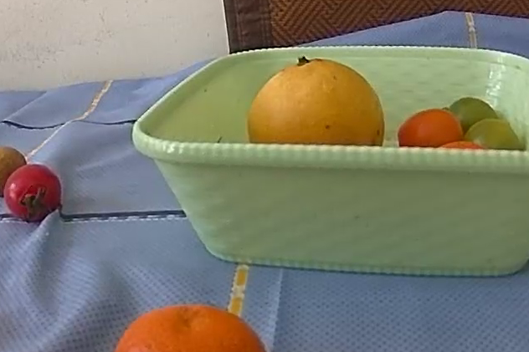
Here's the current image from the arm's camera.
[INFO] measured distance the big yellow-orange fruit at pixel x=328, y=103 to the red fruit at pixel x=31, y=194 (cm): 14.0
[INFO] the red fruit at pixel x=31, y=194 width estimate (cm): 2.8
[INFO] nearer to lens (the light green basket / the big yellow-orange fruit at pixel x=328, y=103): light green basket
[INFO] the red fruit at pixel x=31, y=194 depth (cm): 28.6
